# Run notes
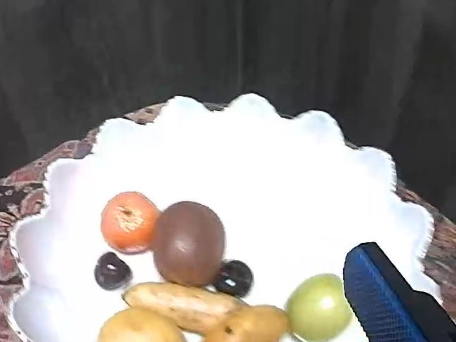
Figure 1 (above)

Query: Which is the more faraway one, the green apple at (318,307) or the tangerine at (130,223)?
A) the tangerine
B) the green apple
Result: A
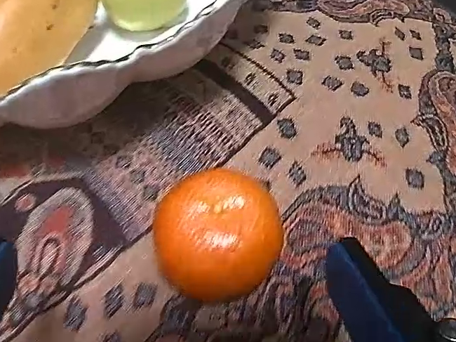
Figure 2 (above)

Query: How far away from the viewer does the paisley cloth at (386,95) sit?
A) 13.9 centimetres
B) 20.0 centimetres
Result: B
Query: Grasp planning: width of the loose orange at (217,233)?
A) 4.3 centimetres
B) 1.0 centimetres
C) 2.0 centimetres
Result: A
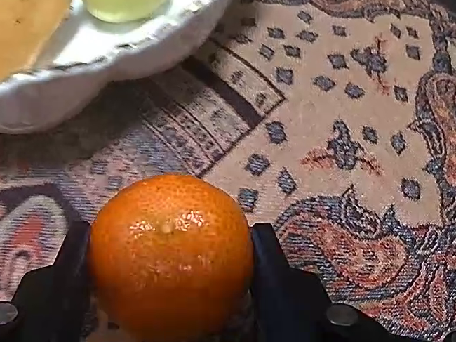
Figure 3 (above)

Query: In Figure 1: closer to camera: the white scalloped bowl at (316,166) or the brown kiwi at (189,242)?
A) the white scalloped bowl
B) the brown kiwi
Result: B
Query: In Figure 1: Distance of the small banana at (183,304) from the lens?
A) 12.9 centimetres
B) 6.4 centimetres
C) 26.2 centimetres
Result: C
